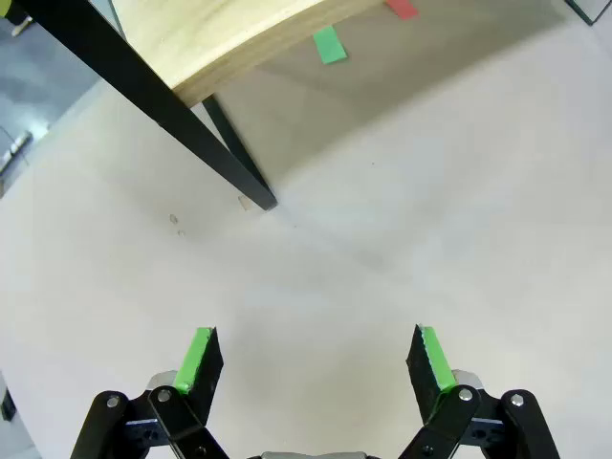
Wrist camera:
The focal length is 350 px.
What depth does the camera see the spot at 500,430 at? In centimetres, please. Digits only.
8.2
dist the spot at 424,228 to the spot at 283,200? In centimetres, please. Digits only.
10.3
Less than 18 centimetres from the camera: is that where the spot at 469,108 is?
No
